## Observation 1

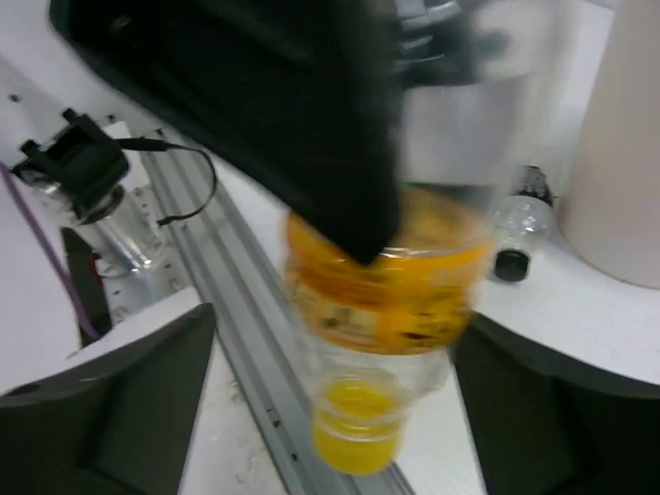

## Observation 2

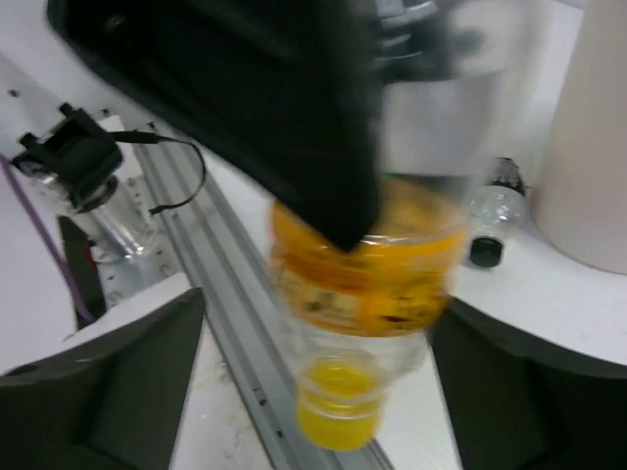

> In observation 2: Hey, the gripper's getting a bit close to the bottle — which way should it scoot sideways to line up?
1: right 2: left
1
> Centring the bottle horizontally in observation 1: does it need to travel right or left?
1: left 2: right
1
